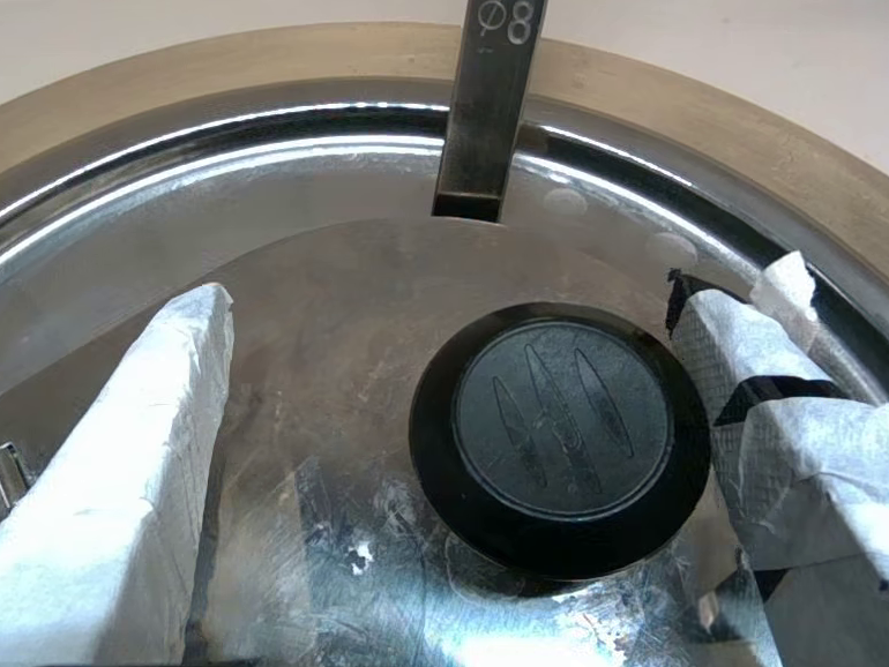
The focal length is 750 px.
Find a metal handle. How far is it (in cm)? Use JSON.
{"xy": [471, 160], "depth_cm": 16.1}
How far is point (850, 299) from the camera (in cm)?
16.0
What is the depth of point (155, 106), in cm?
18.1
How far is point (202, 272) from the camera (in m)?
0.164
